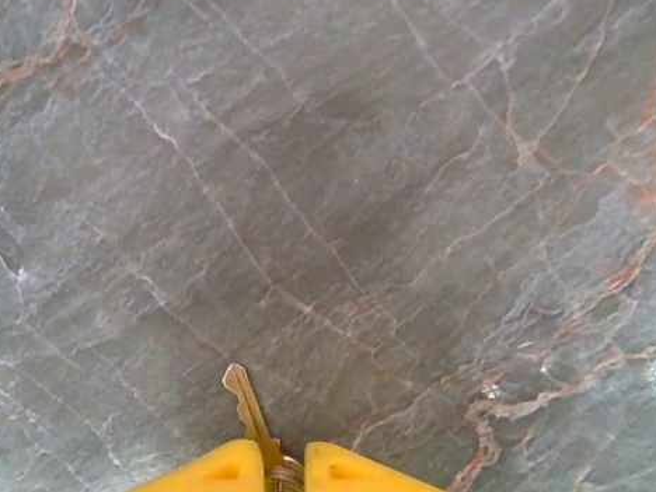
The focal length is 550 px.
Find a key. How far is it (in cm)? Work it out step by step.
Position in the image: (236, 380)
Edge pixels: (228, 367), (275, 466)
Size in pixels = √((275 - 228)² + (466 - 367)²) = 110 px
Real size ≈ 1.9 cm
Depth = focal length × real size / size in pixels = 550 × 1.9 / 110 = 9.5 cm
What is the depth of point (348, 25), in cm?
8.0
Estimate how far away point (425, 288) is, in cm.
8.7
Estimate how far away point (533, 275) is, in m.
0.085
